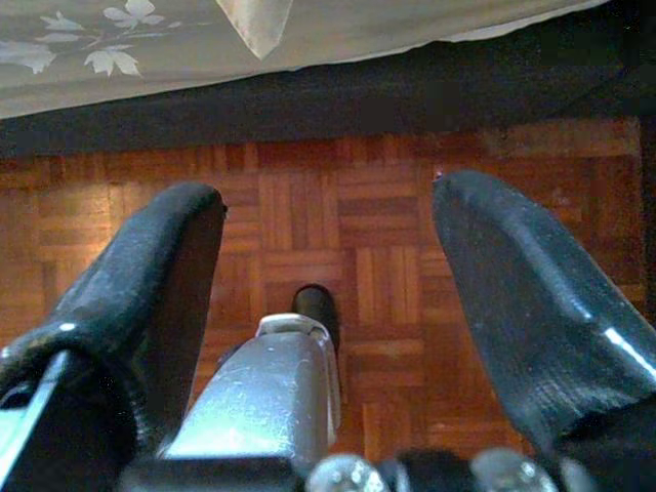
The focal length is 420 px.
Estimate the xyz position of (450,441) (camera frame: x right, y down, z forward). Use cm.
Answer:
(19.6, 32.3, 66.3)

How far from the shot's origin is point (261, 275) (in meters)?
0.676

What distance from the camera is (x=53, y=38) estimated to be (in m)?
0.331

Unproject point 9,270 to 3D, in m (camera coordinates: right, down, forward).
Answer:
(-0.542, 0.048, 0.694)

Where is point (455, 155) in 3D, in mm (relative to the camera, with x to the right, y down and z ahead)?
(199, -136, 650)

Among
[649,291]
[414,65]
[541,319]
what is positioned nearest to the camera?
[541,319]

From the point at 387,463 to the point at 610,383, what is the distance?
1.22 inches

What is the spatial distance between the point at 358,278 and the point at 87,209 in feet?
1.525

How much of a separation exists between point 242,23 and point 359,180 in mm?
416

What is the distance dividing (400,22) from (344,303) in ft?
1.421

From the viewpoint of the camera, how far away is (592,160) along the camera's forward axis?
64.5 cm

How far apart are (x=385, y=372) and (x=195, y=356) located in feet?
2.070

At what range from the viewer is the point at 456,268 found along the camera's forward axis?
9.1 cm

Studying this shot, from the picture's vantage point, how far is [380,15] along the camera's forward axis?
33.7cm

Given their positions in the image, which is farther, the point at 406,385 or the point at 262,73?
the point at 406,385

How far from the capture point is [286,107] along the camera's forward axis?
18.58 inches

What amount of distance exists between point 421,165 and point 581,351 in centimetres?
62.2

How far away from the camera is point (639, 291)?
0.654 metres

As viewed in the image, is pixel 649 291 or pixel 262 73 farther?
pixel 649 291

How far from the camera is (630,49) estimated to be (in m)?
0.402

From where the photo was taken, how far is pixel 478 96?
1.560 feet

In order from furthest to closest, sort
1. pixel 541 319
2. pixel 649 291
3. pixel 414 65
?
pixel 649 291 → pixel 414 65 → pixel 541 319

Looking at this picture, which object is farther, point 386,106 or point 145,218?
point 386,106
